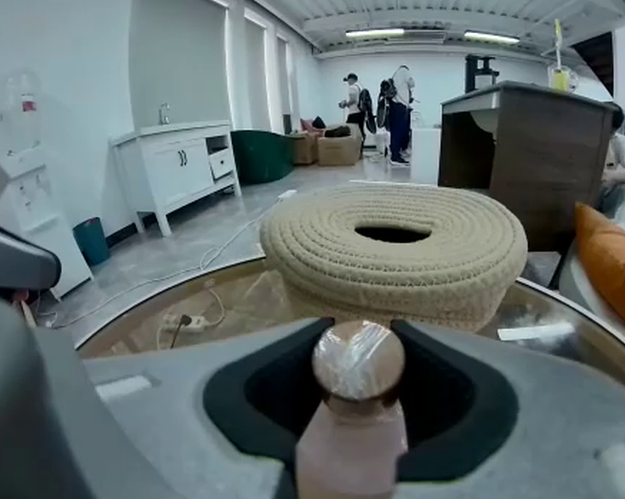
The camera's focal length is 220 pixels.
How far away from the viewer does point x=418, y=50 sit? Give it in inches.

About 121.1 in.

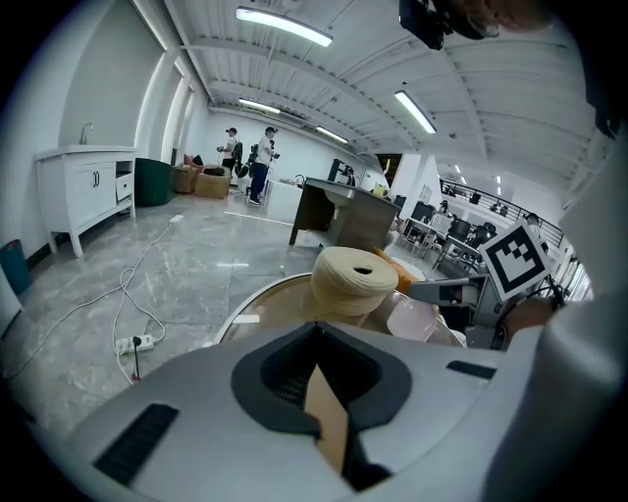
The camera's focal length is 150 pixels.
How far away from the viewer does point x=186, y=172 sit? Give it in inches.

About 84.1 in.

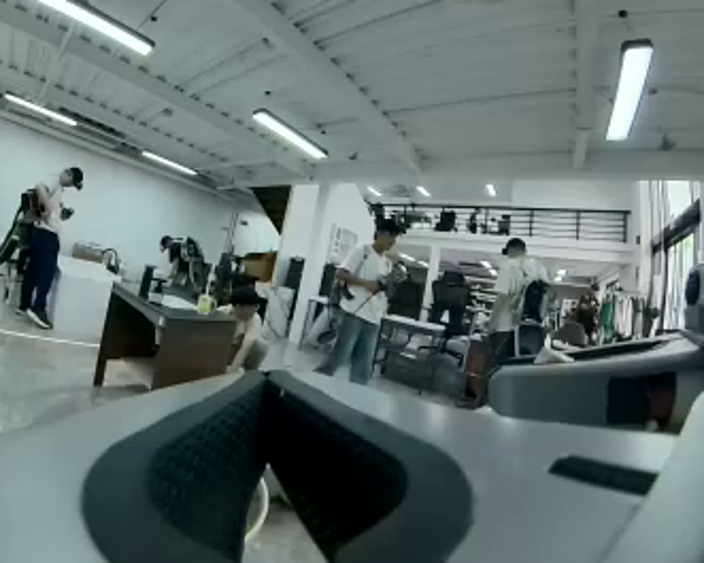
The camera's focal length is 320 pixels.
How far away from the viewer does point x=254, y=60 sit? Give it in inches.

About 92.9 in.

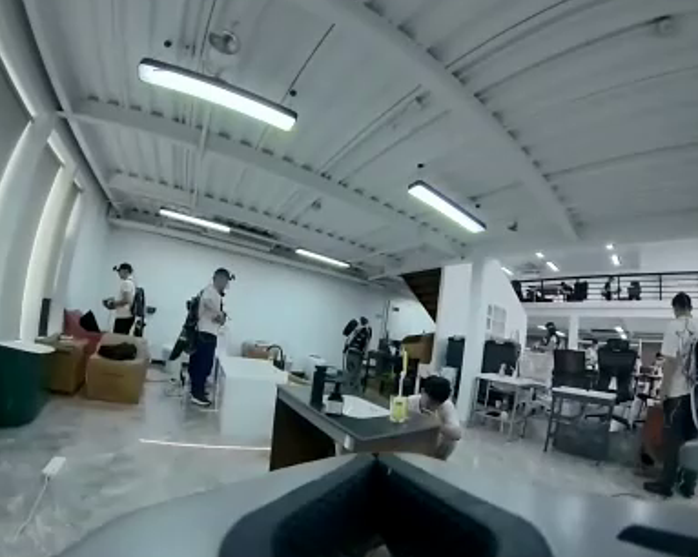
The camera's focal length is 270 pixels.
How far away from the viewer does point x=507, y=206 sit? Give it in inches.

About 121.1 in.

